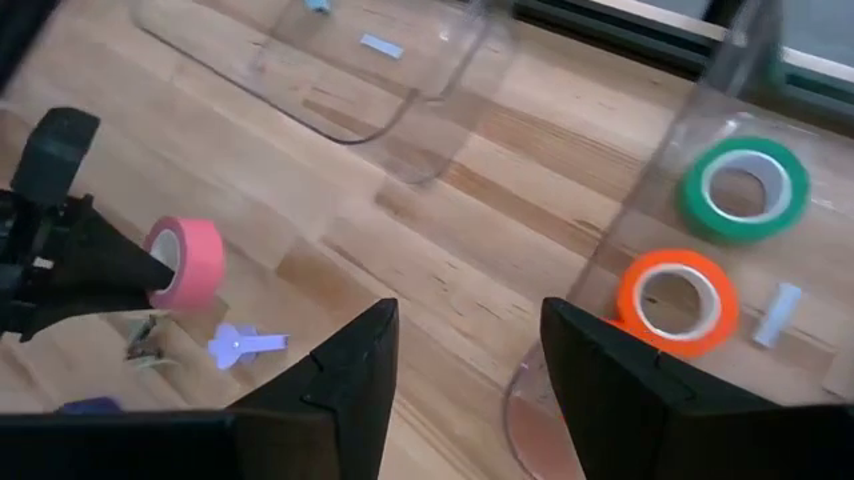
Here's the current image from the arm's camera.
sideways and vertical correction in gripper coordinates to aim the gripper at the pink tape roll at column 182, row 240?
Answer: 174 mm to the left; 42 mm down
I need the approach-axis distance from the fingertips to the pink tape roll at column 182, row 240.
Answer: about 164 mm
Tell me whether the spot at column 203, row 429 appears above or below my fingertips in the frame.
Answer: below
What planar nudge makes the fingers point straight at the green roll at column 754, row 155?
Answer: 173 mm to the right; 15 mm up
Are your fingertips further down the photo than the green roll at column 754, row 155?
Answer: yes
